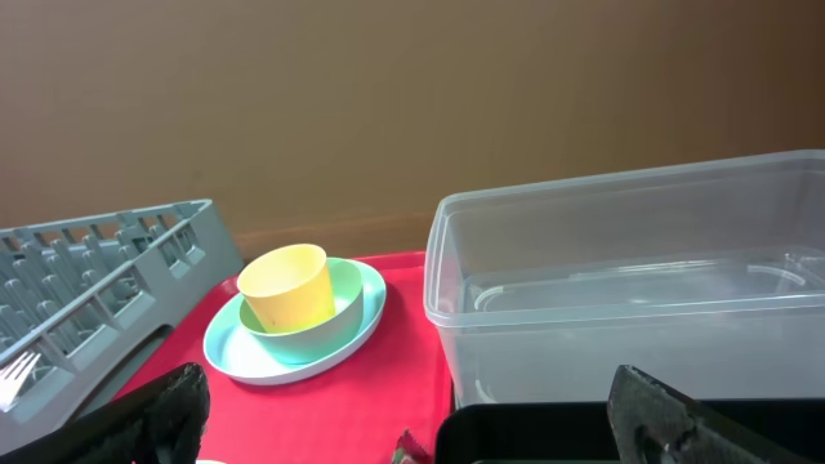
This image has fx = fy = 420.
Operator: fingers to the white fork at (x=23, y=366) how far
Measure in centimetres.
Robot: 37.2 centimetres.
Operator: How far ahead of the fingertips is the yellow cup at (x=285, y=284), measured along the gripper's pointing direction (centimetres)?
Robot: 22.9 centimetres.
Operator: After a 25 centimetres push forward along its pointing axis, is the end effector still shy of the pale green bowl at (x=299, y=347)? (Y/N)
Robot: N.
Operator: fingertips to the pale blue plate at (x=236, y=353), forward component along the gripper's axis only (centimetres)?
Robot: 24.2 centimetres.
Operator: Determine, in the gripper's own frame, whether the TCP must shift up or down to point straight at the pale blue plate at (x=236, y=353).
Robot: Down.
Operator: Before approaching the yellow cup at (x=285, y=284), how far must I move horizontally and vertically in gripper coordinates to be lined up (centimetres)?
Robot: 10.5 centimetres left, 11.6 centimetres down.
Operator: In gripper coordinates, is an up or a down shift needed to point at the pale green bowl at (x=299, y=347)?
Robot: Down.
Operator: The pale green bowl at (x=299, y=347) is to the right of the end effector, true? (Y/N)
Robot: N.
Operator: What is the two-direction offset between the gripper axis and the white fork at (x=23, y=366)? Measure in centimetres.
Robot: 29.3 centimetres left, 15.4 centimetres down.
